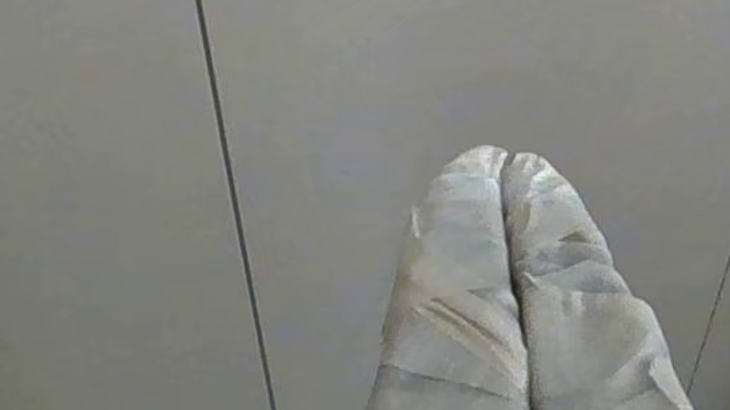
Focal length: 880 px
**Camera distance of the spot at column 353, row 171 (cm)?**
That's 91.3 cm.

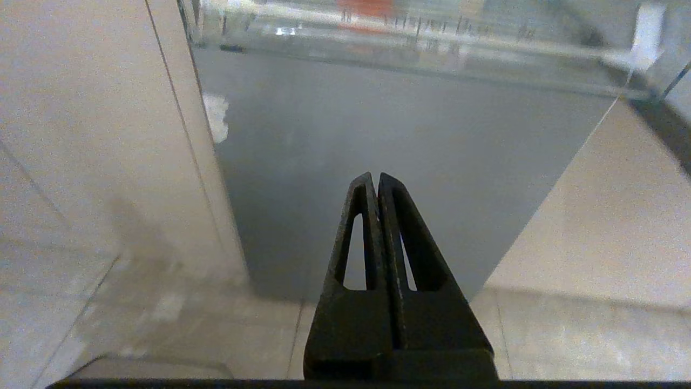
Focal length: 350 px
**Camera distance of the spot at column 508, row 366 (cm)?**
That's 91.2 cm.

